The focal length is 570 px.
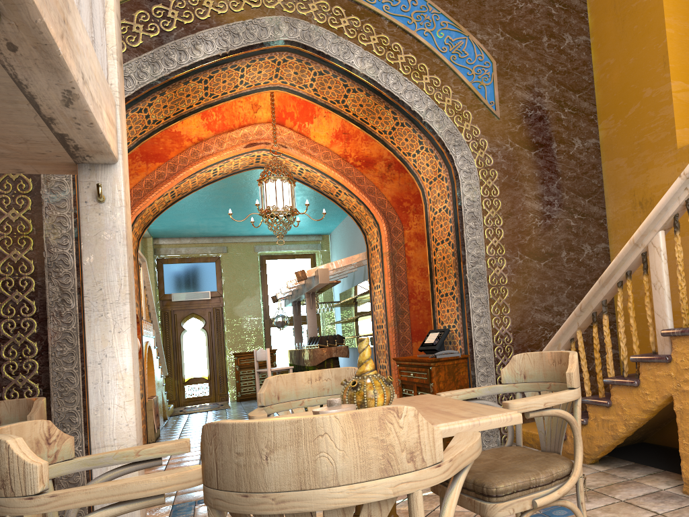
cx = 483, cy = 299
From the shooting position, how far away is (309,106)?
870cm

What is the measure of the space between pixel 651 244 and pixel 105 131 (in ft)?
11.6

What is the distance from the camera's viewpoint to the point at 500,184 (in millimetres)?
6735

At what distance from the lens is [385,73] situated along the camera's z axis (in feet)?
20.1

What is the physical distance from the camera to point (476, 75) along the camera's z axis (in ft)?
22.0

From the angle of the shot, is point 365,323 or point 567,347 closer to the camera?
point 567,347

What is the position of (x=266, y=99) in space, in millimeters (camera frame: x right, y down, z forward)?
(-3230, -2929, 8414)

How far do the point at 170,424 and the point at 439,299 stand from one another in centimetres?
752

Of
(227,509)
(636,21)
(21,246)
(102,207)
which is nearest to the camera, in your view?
(227,509)

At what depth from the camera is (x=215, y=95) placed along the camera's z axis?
628 centimetres

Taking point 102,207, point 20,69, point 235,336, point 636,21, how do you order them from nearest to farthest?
1. point 20,69
2. point 102,207
3. point 636,21
4. point 235,336

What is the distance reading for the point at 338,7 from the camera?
6.07m

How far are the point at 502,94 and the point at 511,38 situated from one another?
732mm

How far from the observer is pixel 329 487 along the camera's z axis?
4.30 feet

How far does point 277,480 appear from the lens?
4.31 ft

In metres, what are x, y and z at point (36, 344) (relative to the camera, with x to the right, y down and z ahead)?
(-3.70, 0.37, 4.77)

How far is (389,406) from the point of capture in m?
1.38

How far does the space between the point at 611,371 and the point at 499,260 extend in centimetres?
224

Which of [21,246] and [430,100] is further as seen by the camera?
[430,100]

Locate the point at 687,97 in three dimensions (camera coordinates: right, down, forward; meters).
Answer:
(2.22, -2.21, 6.30)

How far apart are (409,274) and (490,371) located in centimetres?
361

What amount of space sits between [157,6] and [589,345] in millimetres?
5770
